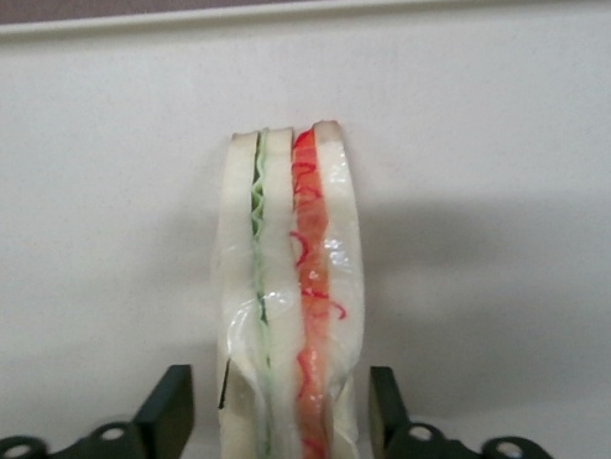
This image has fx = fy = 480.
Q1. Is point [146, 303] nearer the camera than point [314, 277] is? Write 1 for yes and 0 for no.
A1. 0

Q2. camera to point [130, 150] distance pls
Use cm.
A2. 20.9 centimeters

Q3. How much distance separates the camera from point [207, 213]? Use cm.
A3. 21.5 centimeters

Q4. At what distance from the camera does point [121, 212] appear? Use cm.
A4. 21.4 centimeters

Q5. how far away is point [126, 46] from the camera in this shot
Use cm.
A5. 20.1 centimeters

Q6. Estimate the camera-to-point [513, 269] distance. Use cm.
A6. 22.4 centimeters

